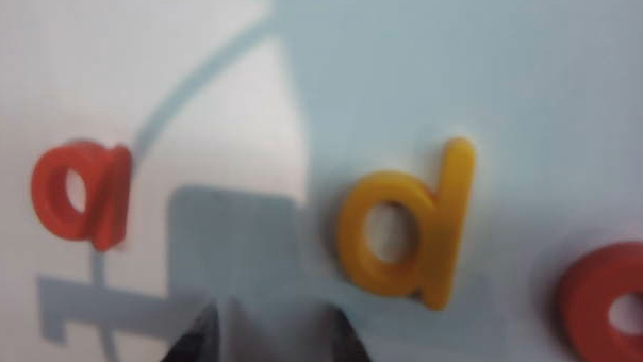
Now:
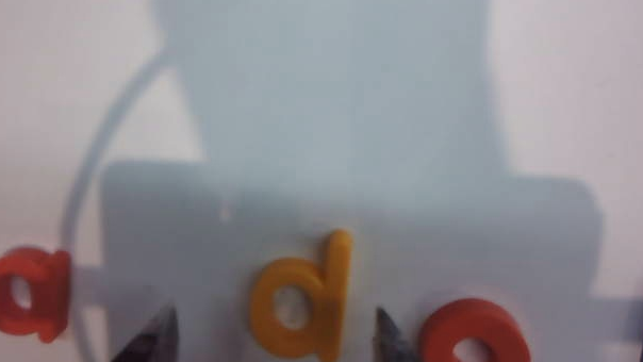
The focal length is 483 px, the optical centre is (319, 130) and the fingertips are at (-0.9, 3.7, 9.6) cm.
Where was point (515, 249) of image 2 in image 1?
out of view
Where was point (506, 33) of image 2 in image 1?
out of view
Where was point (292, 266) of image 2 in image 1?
[394, 179]
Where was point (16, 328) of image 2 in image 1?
[68, 231]
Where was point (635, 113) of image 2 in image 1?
out of view
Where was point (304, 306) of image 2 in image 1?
[407, 233]
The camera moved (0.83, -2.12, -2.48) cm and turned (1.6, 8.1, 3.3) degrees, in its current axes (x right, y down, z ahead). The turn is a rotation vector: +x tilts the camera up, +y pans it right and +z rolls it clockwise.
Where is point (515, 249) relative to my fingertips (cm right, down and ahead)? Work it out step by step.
In image 1: out of view, so can't triangulate
Depth: about 11.3 cm
Right of the camera = (x - centre x) * depth / focal length = (515 - 319) * 11.3 / 483 = 4.6 cm
Down from the camera = (y - centre y) * depth / focal length = (249 - 130) * 11.3 / 483 = 2.8 cm
From the fingertips = (right, down, depth) - fingertips = (4.6, 2.8, 11.3) - (-0.9, 3.7, 9.6) = (5.5, -0.9, 1.7) cm
Would the fingertips close on that exact spot? no
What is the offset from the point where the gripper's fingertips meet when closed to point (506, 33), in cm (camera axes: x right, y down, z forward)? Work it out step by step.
In image 1: out of view, so can't triangulate
Depth: about 10.5 cm
Right of the camera = (x - centre x) * depth / focal length = (506 - 319) * 10.5 / 483 = 4.1 cm
Down from the camera = (y - centre y) * depth / focal length = (33 - 130) * 10.5 / 483 = -2.1 cm
From the fingertips = (right, down, depth) - fingertips = (4.1, -2.1, 10.5) - (-0.9, 3.7, 9.6) = (5.0, -5.8, 0.9) cm
Would the fingertips close on that exact spot? no
